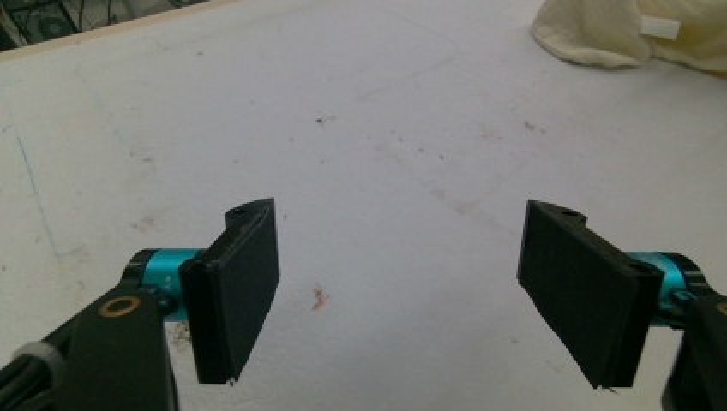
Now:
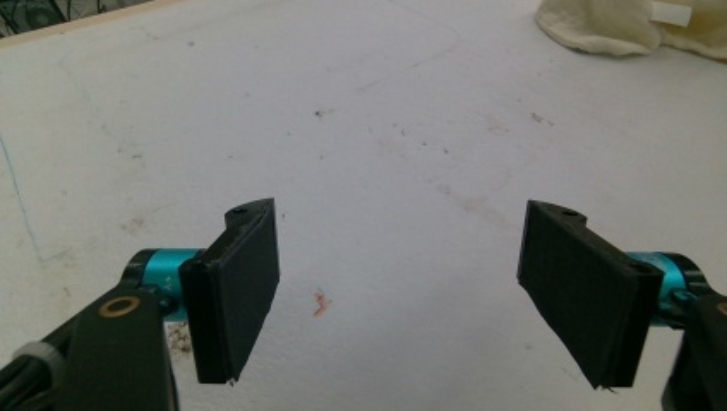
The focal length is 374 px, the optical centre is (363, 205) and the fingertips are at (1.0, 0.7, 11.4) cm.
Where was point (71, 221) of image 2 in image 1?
[85, 220]
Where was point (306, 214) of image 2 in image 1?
[306, 216]
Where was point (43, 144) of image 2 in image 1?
[60, 148]
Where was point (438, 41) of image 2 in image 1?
[436, 53]
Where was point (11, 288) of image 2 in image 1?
[29, 281]
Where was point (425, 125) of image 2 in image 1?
[422, 133]
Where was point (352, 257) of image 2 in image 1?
[349, 256]
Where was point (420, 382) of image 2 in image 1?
[413, 373]
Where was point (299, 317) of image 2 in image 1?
[298, 311]
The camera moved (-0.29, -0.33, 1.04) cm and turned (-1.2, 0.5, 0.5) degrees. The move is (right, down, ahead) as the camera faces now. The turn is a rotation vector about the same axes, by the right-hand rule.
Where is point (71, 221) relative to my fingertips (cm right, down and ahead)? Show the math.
Same point in image 1: (85, 220)
Lens distortion: small
Without the rotation = (85, 220) rotated by (1.2, -0.5, -0.5) degrees = (80, 215)
Shift in x = 80 - 71 = 9 px, too small to triangulate
Depth ≈ 19.3 cm
Right of the camera ≈ -15.3 cm
Down from the camera ≈ 0.8 cm
Offset = (right, down, depth) - fingertips = (-15.3, 0.8, 19.3) - (1.0, 0.7, 11.4) = (-16.3, 0.1, 7.9) cm
Would closing now pinch that exact spot? no
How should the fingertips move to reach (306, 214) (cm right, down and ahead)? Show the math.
Same point in image 1: (306, 216)
Lens distortion: small
Without the rotation = (306, 216) rotated by (1.2, -0.5, -0.5) degrees = (303, 209)
Shift in y = 209 - 214 = -5 px, too small to triangulate
Depth ≈ 19.6 cm
Right of the camera = (x - centre x) * depth / focal length = (306 - 363) * 19.6 / 374 = -3.0 cm
Down from the camera = (y - centre y) * depth / focal length = (214 - 205) * 19.6 / 374 = 0.5 cm
Offset = (right, down, depth) - fingertips = (-3.0, 0.5, 19.6) - (1.0, 0.7, 11.4) = (-4.0, -0.2, 8.2) cm
Would closing now pinch that exact spot? no
